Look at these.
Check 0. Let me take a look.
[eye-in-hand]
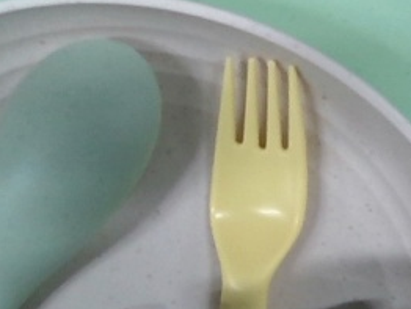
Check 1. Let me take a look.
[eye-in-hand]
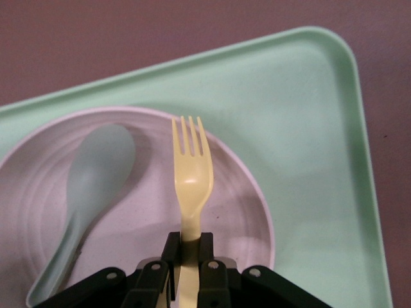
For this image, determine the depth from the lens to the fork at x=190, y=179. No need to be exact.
147 mm
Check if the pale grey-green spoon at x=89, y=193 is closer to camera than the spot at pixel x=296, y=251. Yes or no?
yes
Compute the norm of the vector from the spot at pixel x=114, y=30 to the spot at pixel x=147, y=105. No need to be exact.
56 mm
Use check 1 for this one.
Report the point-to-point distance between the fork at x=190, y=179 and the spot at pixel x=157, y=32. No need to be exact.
106 mm
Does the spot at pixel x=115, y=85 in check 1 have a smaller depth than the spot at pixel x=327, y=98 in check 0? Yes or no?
no
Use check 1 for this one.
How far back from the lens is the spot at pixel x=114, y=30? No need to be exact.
172 mm
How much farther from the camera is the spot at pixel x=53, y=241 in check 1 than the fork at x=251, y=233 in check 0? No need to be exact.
29 mm
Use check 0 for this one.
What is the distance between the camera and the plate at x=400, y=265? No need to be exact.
161 mm
